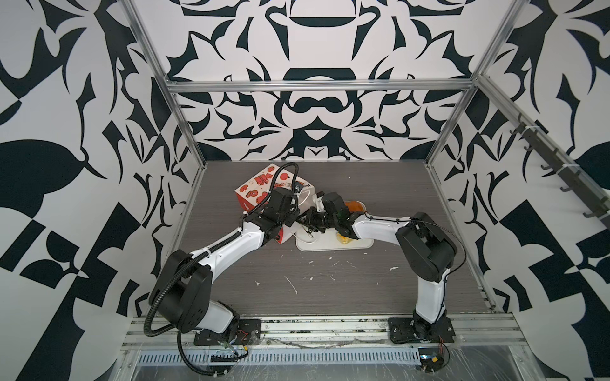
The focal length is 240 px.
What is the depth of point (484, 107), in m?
0.880
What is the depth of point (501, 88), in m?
0.833
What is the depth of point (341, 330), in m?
0.765
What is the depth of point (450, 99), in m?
1.013
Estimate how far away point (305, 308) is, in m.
0.799
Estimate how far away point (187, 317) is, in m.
0.436
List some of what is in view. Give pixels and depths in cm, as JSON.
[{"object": "aluminium cage frame", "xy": [472, 83], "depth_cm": 93.4}]
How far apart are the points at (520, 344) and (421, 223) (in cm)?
56.9
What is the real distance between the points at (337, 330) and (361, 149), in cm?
81.7
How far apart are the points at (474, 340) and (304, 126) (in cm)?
99.0
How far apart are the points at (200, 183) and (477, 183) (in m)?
1.220
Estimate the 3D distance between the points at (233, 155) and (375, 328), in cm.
98.9
